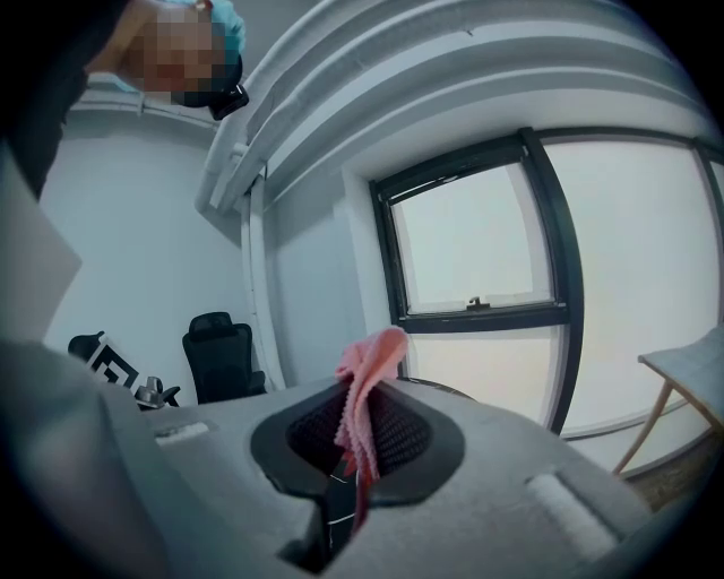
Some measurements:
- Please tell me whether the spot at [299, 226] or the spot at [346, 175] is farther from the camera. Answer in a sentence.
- The spot at [299, 226], it's more distant.
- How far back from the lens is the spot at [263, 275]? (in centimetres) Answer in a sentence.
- The depth is 97.0 centimetres.
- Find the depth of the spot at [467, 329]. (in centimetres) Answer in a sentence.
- The camera is 76.9 centimetres from the spot at [467, 329].
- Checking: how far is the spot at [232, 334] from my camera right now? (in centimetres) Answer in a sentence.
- It's roughly 97.1 centimetres from the lens.
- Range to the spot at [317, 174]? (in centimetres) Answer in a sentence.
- It's roughly 88.8 centimetres from the lens.
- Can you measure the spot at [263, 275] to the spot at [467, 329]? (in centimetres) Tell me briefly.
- Looks like 120.7 centimetres.
